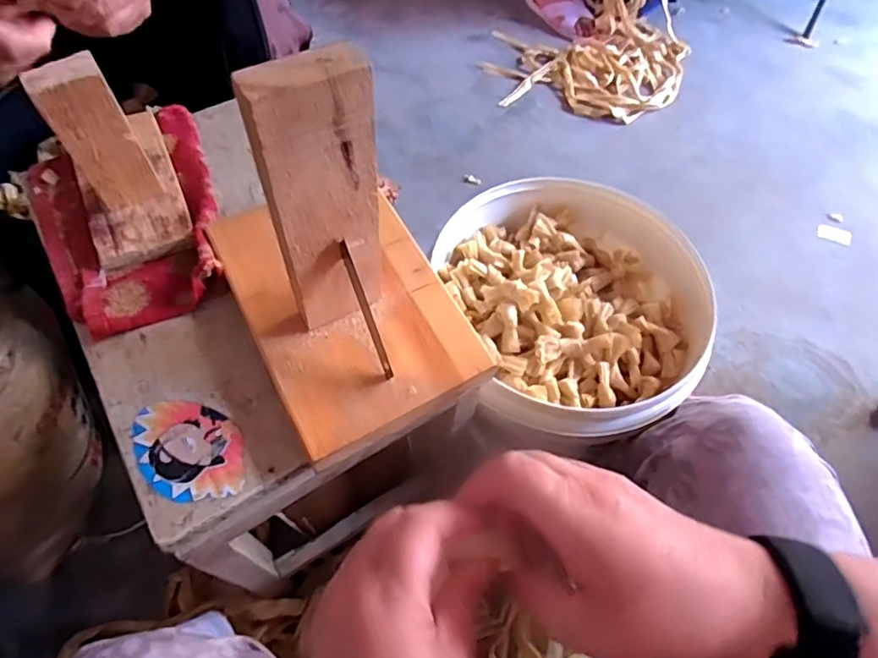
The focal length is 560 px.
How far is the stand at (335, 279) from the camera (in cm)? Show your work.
Edges: (257, 64), (405, 425)
Real span ≈ 22.9 cm
Apparent span = √((405 − 257)² + (425 − 64)²) = 390 px
Depth = focal length × real span ÷ apparent span = 560 × 22.9 ÷ 390 = 32.9 cm
